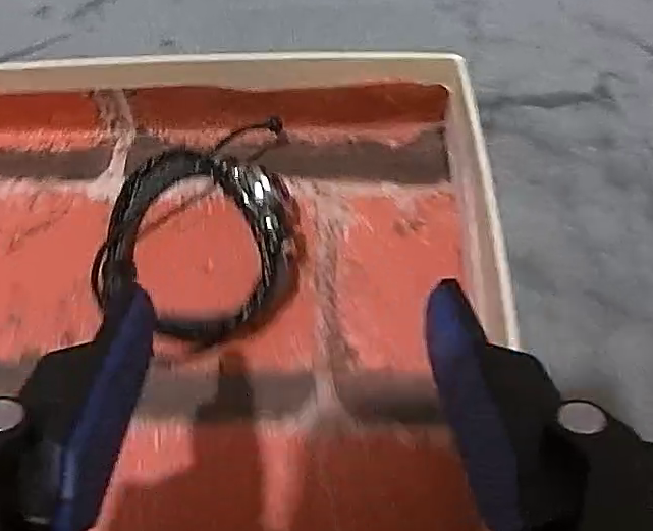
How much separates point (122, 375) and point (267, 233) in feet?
0.321

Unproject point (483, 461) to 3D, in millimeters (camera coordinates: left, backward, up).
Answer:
(-23, -89, -30)

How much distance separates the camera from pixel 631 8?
0.823ft

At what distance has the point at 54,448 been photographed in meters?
0.078

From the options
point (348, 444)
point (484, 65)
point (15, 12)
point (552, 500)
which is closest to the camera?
point (552, 500)

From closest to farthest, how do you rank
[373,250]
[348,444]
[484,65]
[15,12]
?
[348,444] < [373,250] < [484,65] < [15,12]

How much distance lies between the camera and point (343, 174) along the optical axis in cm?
21.0

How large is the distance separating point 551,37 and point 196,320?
183mm

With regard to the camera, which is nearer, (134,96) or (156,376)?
(156,376)

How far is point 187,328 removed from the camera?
0.594 feet

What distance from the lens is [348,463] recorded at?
168mm

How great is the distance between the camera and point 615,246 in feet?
0.652

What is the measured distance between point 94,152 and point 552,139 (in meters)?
0.169

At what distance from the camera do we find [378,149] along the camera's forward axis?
0.215m

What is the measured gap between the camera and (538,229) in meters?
0.203

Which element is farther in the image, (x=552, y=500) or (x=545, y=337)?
(x=545, y=337)

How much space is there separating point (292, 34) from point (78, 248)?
0.121m

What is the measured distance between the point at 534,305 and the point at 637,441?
0.384ft

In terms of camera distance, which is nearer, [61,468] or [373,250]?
[61,468]

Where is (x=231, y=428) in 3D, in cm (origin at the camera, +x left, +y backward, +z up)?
(2.6, -17.2, -4.6)

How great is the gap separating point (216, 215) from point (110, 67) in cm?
6.3

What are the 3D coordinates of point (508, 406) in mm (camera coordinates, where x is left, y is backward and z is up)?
(-26, -88, -21)

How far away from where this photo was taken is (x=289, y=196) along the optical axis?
207 mm
